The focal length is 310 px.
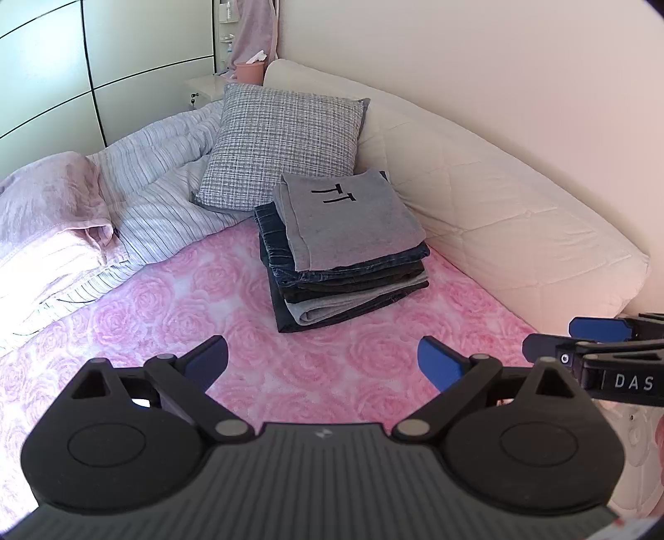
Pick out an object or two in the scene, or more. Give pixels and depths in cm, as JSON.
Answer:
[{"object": "pink bedspread", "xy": [174, 316], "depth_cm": 61.5}]

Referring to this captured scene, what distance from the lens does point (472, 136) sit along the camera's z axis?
0.66 m

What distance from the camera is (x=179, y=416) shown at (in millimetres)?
66

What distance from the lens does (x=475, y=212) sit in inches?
25.70

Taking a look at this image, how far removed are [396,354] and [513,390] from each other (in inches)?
20.79

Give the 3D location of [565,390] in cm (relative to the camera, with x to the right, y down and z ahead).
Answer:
(6.9, 3.6, 6.3)

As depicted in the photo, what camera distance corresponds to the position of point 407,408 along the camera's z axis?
499 millimetres

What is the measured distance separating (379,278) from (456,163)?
340mm

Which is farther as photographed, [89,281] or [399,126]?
[399,126]

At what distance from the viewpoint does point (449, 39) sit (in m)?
0.62

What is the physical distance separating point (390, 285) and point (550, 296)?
38.5 centimetres

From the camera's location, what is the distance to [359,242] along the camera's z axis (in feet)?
1.81

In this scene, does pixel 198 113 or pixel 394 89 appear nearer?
pixel 394 89

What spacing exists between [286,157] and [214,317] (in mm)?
403

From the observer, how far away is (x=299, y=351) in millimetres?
583

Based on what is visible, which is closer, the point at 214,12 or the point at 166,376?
the point at 166,376

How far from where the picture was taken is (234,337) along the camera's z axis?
593mm

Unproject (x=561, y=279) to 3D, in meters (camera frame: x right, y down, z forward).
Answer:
(0.519, 0.032, 0.534)
